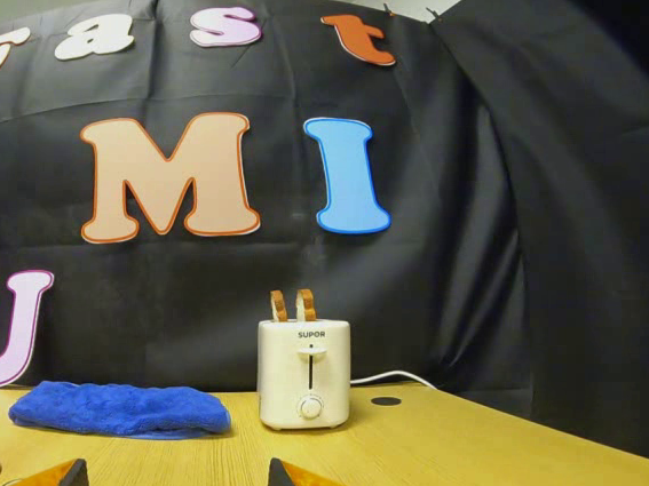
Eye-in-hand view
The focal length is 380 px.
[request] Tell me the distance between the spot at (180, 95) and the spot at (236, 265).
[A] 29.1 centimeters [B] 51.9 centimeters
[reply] [B] 51.9 centimeters
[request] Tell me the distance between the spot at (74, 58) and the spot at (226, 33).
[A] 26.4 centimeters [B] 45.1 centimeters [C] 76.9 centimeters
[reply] [B] 45.1 centimeters
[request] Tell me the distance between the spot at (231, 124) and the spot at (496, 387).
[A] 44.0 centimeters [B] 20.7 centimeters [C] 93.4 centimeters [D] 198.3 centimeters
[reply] [C] 93.4 centimeters
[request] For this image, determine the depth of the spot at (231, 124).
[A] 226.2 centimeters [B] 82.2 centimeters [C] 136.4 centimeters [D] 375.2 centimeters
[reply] [B] 82.2 centimeters
